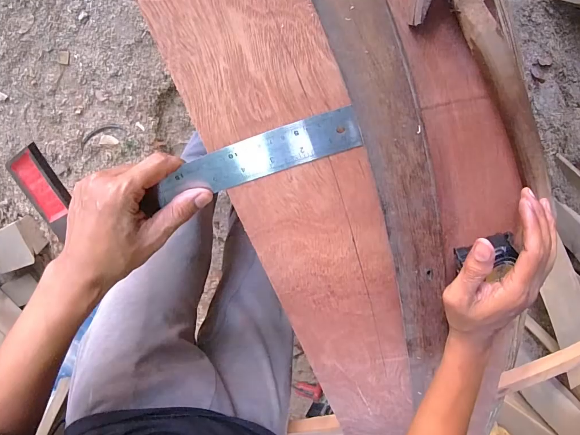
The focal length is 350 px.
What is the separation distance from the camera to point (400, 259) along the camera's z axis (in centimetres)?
31.2

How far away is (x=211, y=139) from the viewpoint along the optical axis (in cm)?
27.0

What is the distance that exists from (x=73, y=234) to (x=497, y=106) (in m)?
0.367

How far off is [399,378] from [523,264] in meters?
0.253

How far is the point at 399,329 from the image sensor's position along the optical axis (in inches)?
14.60

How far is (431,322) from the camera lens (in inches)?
13.49

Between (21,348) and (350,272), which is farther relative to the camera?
(350,272)

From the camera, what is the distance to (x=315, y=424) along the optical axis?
1.744ft

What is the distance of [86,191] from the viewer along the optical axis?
0.805 feet

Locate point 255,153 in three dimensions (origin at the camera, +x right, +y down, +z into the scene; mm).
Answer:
(-27, -51, 275)

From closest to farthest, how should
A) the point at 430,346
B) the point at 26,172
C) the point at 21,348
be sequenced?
the point at 21,348
the point at 26,172
the point at 430,346

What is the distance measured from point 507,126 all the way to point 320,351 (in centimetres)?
31.3

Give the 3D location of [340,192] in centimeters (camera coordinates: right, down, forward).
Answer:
(4.2, -2.2, 29.4)

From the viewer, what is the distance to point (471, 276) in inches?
10.42

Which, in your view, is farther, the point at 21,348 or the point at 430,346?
the point at 430,346

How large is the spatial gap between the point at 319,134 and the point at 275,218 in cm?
8.5

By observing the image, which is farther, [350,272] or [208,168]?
[350,272]

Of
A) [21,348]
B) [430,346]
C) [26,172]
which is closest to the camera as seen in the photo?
[21,348]

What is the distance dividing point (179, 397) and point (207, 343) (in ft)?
0.584

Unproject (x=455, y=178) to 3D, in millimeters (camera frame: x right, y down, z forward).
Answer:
(146, -37, 285)

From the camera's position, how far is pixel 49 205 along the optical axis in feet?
0.910

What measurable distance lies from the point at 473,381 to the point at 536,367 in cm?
30.0

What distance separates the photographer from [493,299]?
0.854 feet
